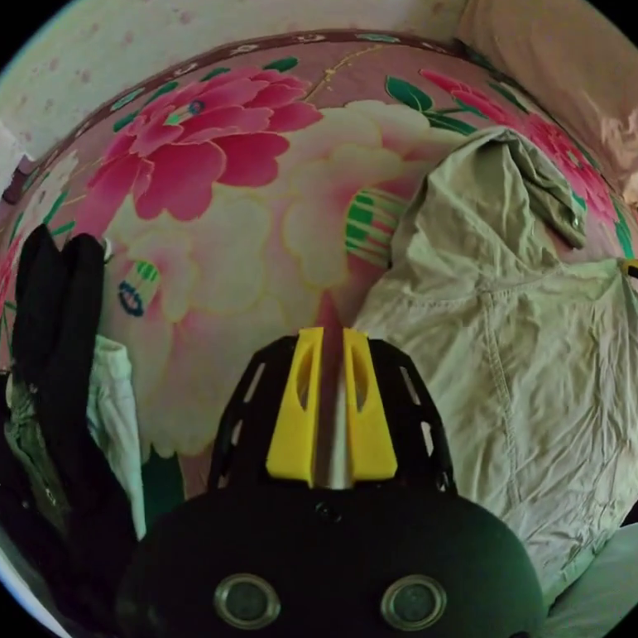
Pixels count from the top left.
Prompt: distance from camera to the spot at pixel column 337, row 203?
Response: about 23.4 centimeters

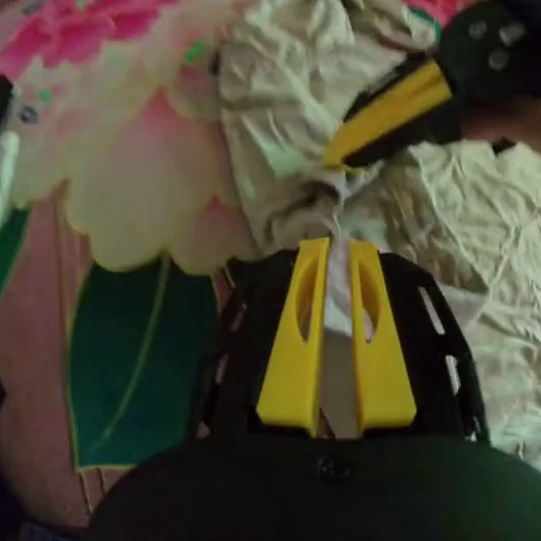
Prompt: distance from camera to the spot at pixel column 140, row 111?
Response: about 30.4 centimeters

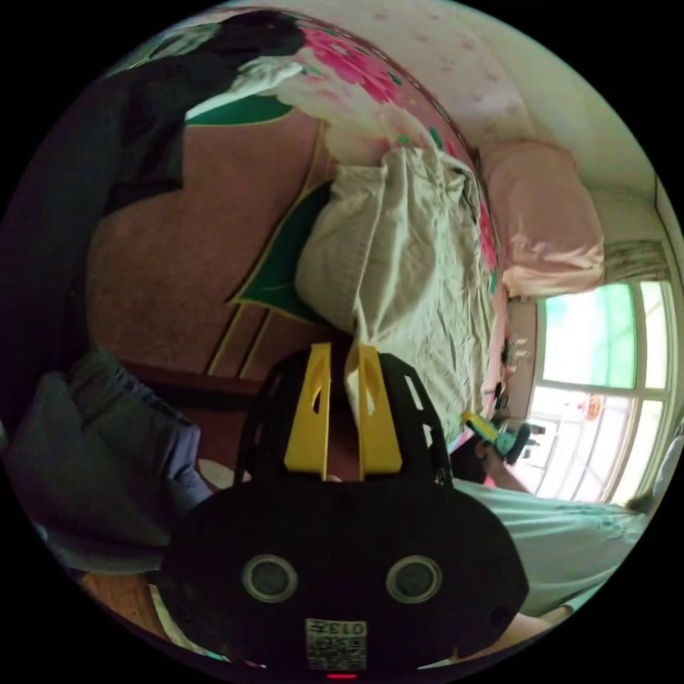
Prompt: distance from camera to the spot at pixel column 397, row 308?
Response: about 20.8 centimeters

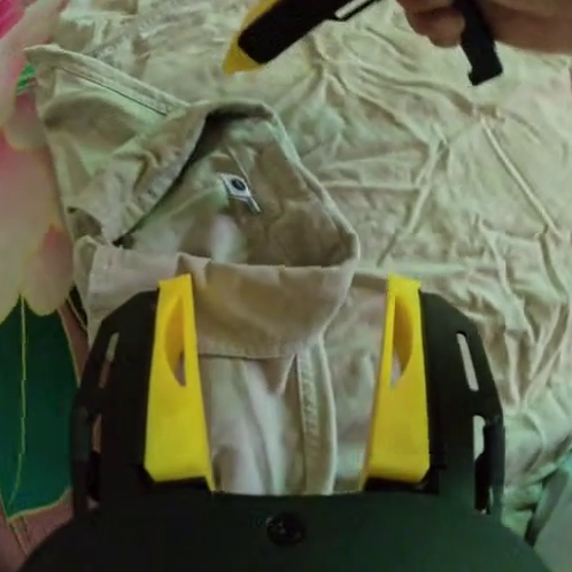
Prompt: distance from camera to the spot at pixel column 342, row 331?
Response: about 20.1 centimeters

